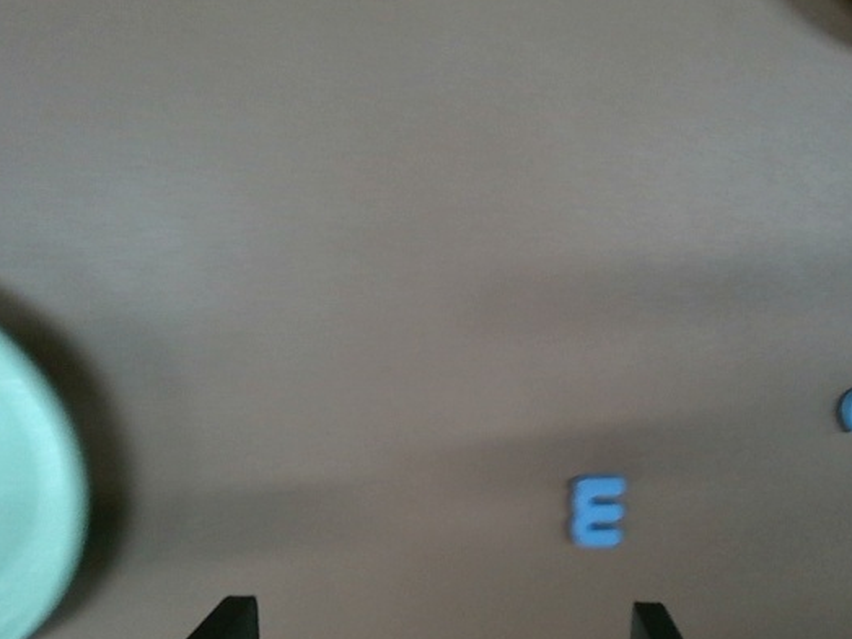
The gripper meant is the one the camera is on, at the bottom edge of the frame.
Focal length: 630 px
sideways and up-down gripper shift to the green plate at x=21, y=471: 8 inches left and 1 inch up
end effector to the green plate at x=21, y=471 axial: 5 inches
